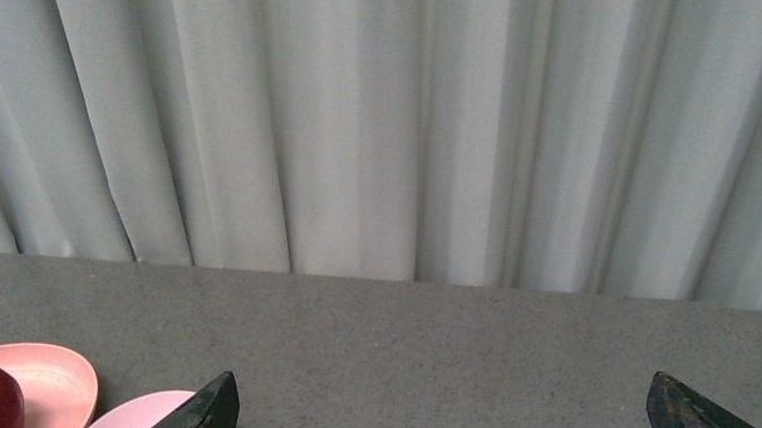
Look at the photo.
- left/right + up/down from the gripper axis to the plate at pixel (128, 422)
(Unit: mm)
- left by 231 mm; down by 249 mm
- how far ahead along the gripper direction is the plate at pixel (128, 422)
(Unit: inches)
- approximately 8.7 in
